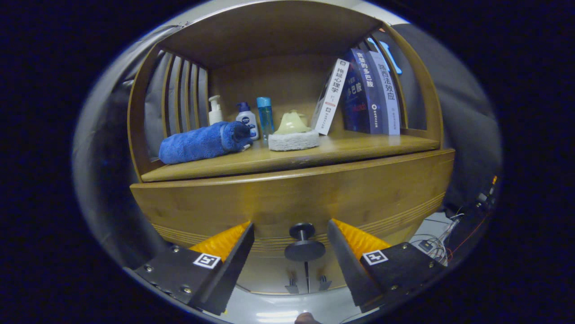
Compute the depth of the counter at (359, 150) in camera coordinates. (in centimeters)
15.2 cm
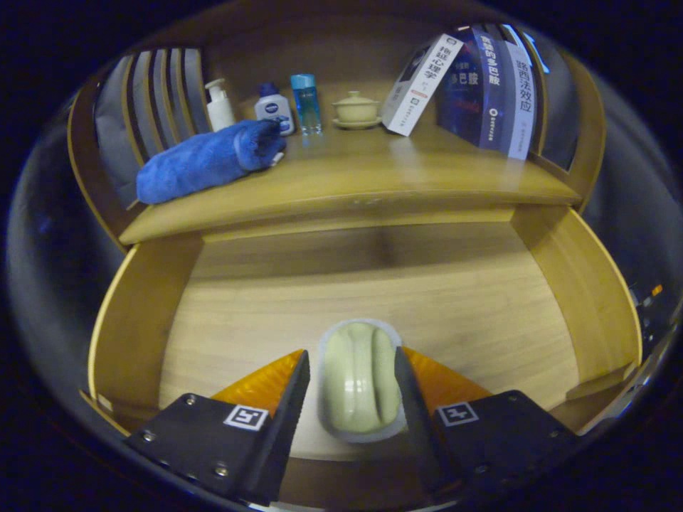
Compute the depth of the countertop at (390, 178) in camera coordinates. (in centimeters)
19.2 cm
